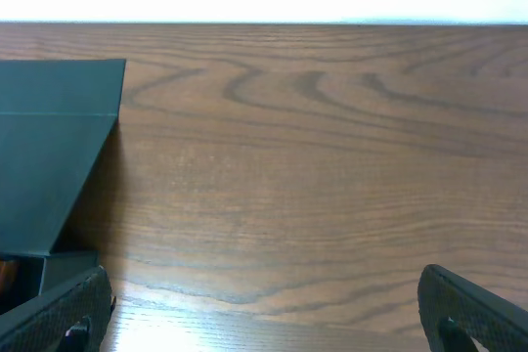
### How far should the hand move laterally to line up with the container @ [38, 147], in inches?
Left by 10.5 inches

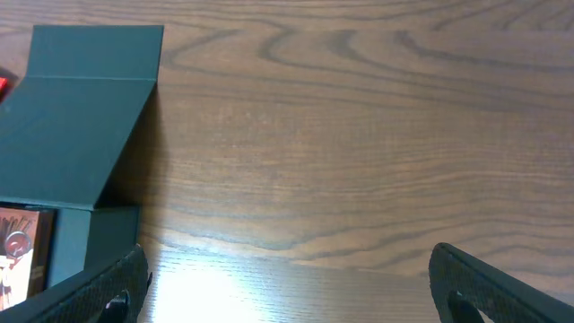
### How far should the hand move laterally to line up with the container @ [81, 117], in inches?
Left by 10.0 inches

